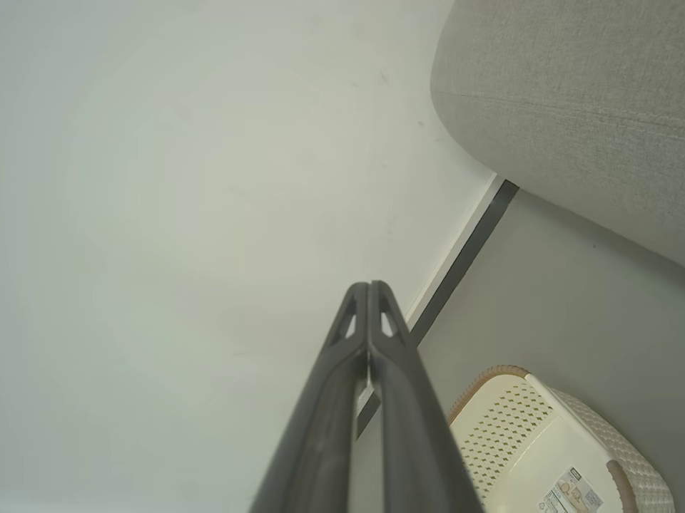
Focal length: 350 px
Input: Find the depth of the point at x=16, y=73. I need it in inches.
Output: Somewhere near 18.4 in.
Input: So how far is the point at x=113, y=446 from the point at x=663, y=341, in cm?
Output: That's roughly 99.8 cm.
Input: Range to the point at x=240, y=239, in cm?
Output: 61.4 cm or so.
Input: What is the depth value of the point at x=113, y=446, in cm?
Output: Looks like 77.8 cm.
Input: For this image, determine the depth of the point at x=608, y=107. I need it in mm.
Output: The camera is 186 mm from the point at x=608, y=107.
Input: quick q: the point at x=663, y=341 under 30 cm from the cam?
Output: no
